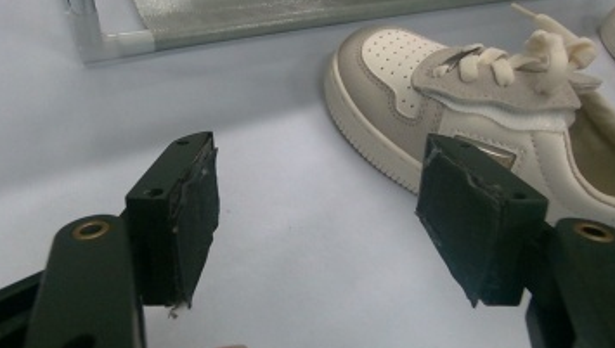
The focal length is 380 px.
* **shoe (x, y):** (482, 122)
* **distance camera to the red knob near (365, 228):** can't see any red knob
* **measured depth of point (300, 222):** 6.5 inches
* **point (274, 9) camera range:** 9.4 inches
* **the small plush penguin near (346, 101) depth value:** no small plush penguin visible
